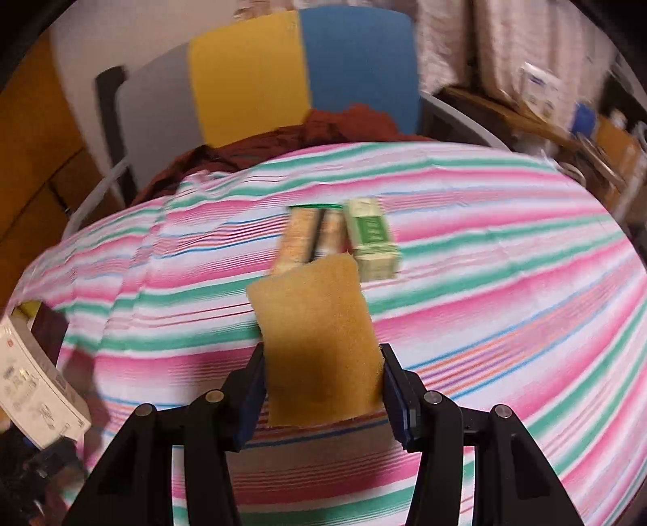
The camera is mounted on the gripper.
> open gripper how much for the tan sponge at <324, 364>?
4.8 cm.
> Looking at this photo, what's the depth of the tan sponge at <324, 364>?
9.8 cm.
